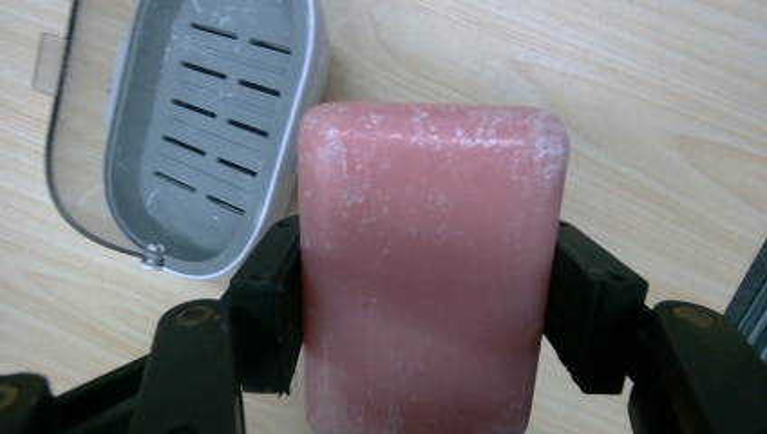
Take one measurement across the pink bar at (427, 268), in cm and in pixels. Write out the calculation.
Physical size ~ 4.9 cm
Endpoints: (304, 268), (549, 268)
Size in pixels = 549 - 304 = 245 px
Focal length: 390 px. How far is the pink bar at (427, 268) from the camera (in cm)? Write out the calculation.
Depth = focal length * physical size / size in pixels = 390 * 4.9 / 245 = 7.8 cm
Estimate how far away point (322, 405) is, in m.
0.086
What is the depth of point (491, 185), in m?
0.072
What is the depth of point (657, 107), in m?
0.180
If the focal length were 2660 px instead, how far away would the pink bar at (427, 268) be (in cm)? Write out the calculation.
Depth = focal length * physical size / size in pixels = 2660 * 4.9 / 245 = 53.2 cm
